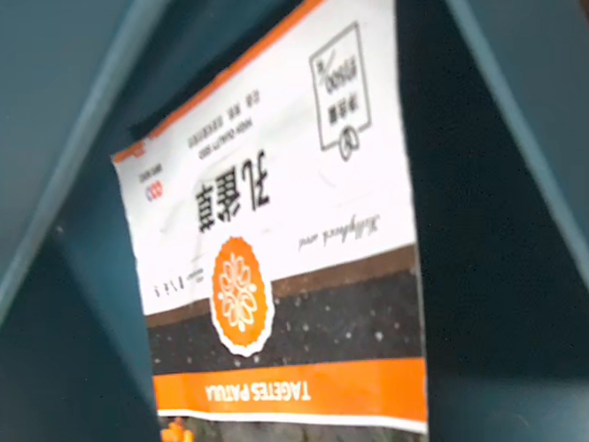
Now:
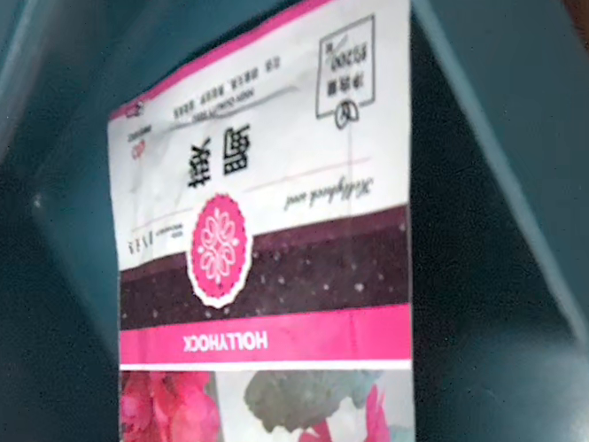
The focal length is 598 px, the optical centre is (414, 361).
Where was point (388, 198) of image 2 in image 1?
moved
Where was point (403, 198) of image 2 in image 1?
moved
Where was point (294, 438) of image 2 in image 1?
moved
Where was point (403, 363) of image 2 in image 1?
moved
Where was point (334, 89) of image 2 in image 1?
moved
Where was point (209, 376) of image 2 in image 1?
moved
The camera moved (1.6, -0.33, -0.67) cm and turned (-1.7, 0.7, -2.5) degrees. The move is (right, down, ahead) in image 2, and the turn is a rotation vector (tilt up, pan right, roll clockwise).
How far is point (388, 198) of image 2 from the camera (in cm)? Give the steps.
Same point in image 1: it moved, so can't triangulate
Depth ≈ 11.0 cm
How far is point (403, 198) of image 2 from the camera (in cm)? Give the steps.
Same point in image 1: it moved, so can't triangulate
Depth ≈ 10.8 cm
